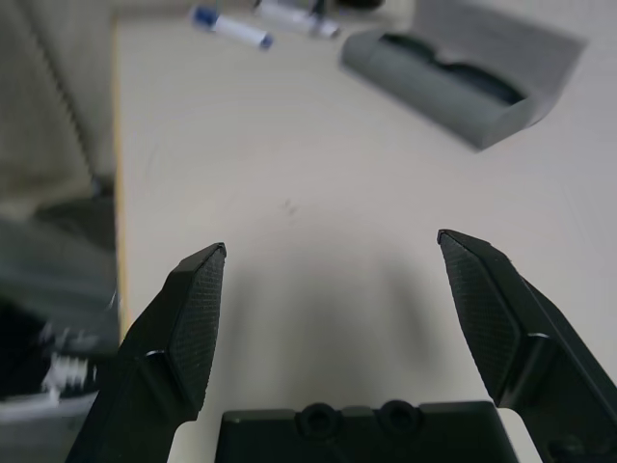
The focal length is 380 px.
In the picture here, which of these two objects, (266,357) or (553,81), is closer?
(266,357)

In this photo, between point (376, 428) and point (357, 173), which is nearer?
point (376, 428)

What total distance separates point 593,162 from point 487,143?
7.7cm

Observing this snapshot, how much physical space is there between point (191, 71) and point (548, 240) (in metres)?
0.282

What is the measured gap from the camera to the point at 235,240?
206mm

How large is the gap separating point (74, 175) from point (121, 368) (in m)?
1.109

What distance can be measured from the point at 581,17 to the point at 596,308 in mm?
378

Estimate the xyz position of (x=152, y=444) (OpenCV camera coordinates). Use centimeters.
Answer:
(-3.2, 4.5, 8.0)

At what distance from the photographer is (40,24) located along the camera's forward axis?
2.555ft

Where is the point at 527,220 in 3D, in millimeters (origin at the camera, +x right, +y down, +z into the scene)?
(126, -6, 213)

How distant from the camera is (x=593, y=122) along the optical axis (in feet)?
0.918

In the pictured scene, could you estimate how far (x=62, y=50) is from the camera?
82.7cm

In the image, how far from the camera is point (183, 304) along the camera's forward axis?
0.301 feet

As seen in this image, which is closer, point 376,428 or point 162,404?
point 376,428

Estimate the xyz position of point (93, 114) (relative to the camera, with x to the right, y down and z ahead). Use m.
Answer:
(-0.532, -0.295, 0.949)

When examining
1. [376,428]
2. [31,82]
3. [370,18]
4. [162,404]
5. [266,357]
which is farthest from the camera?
[31,82]

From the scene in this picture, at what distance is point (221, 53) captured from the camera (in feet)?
1.085

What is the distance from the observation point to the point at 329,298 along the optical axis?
0.188 metres

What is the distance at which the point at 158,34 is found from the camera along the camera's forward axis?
13.91 inches

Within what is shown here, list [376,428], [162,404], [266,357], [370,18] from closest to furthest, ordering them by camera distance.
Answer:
1. [376,428]
2. [162,404]
3. [266,357]
4. [370,18]

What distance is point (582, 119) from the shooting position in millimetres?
280

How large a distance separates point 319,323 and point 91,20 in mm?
936
